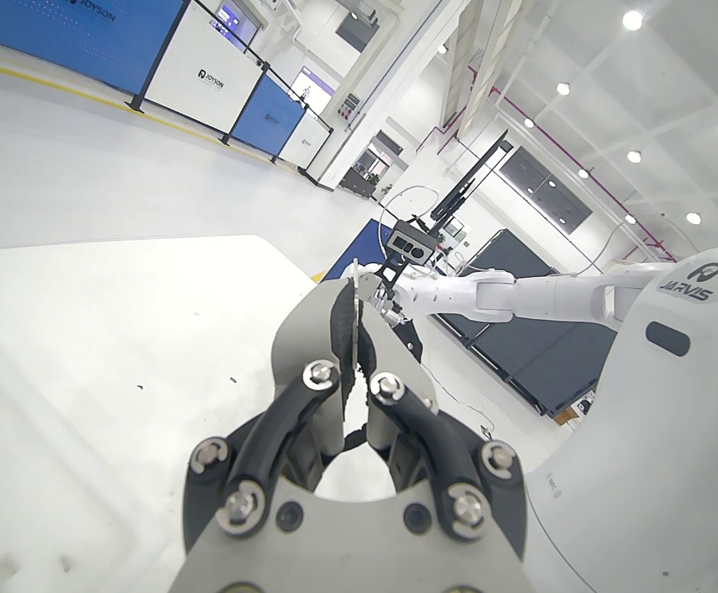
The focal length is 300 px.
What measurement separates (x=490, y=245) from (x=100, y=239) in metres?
3.935

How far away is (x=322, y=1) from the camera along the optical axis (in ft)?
17.851

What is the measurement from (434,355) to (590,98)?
486.5 centimetres

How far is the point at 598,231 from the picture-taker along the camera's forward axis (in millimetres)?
6115

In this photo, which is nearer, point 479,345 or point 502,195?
point 479,345

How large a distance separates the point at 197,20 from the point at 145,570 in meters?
4.066

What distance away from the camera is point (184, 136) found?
10.466 ft

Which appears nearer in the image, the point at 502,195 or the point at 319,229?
the point at 319,229

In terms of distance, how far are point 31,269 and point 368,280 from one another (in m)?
0.413

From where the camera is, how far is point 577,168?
6.043 metres

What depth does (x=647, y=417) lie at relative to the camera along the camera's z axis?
30.7cm

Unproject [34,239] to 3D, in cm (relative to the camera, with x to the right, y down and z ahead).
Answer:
(-125.8, -22.6, 106.8)

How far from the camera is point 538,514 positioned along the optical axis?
0.357 meters

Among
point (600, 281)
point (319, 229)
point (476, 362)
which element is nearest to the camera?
point (600, 281)

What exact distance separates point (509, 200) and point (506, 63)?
248.7 cm

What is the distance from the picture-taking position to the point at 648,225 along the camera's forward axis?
18.748 feet

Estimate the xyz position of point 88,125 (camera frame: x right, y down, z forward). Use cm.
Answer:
(-189.4, -119.7, 196.8)

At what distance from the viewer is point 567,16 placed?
377.7 centimetres

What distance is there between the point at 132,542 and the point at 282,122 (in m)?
5.436

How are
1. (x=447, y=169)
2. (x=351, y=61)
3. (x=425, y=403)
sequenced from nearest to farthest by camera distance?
(x=425, y=403) < (x=351, y=61) < (x=447, y=169)

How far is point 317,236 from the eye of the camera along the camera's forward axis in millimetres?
3730

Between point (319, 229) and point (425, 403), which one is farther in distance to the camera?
point (319, 229)

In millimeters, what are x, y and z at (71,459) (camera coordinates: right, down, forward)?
(-248, 140, 233)
